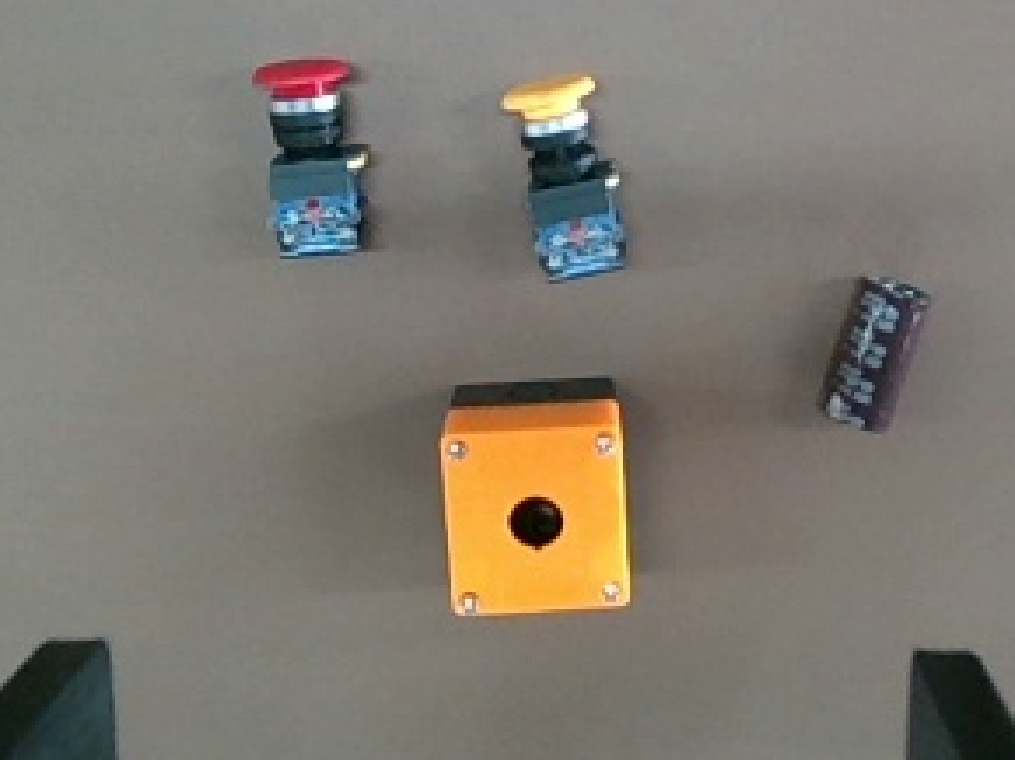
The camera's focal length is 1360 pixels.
Operator: To push the red-capped button at [299, 78] aside, should the gripper travel along the right or left part of the frame?
(A) right (B) left
Robot: B
Operator: Is less or more of the red-capped button at [299, 78] found on the photo's right half than on its left half?
(A) more (B) less
Robot: B
